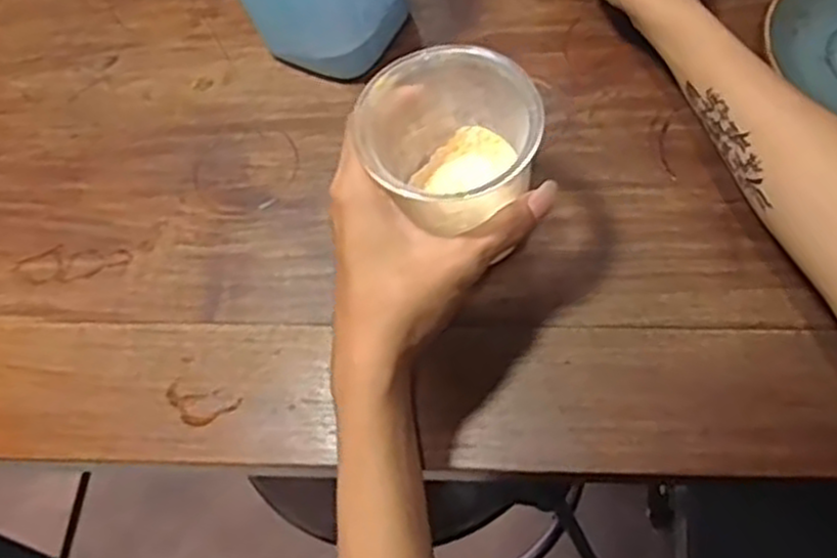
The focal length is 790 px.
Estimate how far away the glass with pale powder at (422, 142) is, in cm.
41.0
